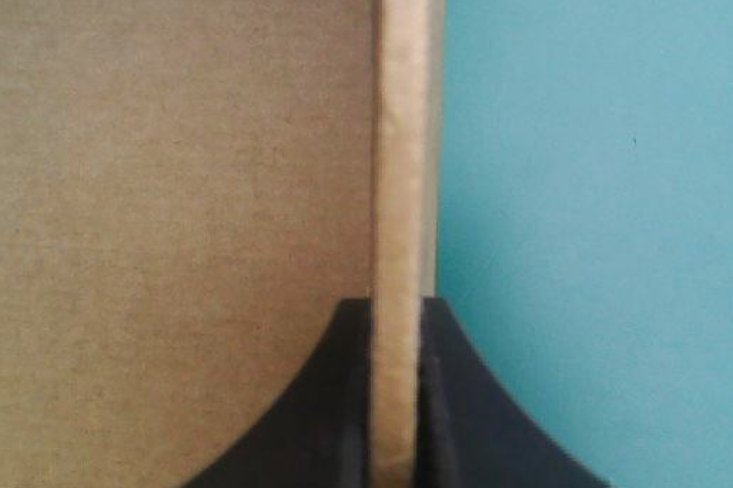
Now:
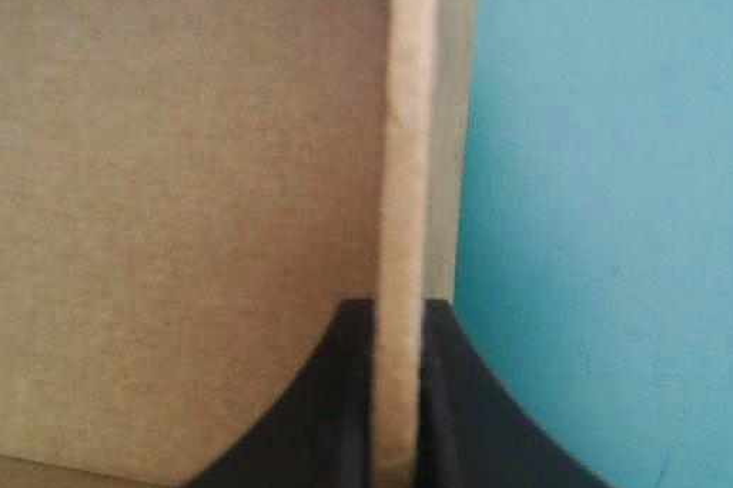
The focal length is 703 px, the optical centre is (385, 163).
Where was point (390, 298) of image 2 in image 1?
moved
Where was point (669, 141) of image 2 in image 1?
[543, 220]
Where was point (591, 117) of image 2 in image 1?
[484, 199]
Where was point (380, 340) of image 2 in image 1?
moved
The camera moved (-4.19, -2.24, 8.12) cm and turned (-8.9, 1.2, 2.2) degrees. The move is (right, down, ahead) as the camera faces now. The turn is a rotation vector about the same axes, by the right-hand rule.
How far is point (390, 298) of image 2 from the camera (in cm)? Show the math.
Same point in image 1: it moved, so can't triangulate
Estimated depth ≈ 8.5 cm
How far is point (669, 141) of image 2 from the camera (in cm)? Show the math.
Same point in image 1: (543, 220)
Lens distortion: small
Without the rotation = (543, 220) rotated by (8.9, -1.2, -2.2) degrees = (528, 105)
Disparity in x = 528 − 669 = -141 px
Pixels from centre = 528 − 385 = 143 px
Depth = (focal length × move right − pixels from centre × move ahead) ÷ disparity = (703 × (-4.19) − 143 × 8.12) ÷ (-141) = (-2945.57 − 1161.16) ÷ (-141) = -4106.73 ÷ (-141) = 29.1 cm
